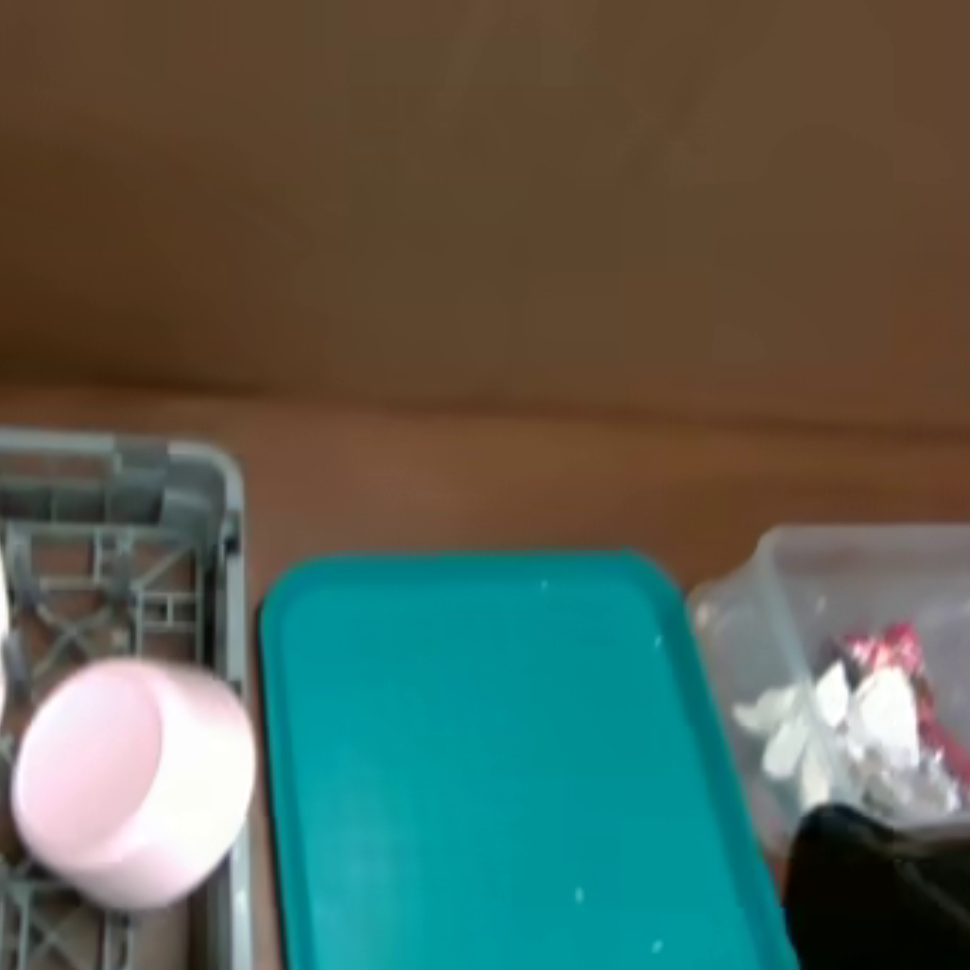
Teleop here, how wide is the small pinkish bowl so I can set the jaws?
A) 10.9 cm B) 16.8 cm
A
